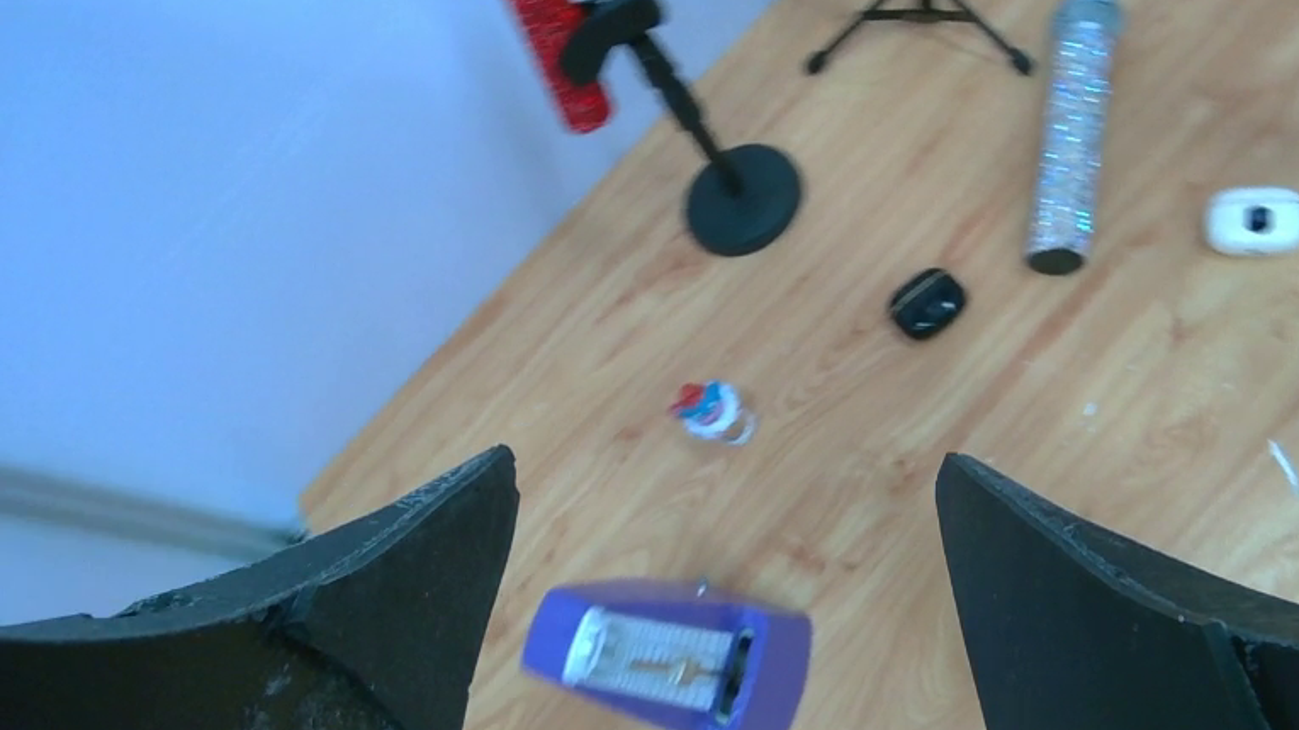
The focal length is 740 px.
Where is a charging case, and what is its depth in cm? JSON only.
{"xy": [1257, 219], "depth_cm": 45.9}
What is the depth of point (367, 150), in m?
0.579
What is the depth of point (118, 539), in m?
0.589
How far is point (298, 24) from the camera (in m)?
0.503
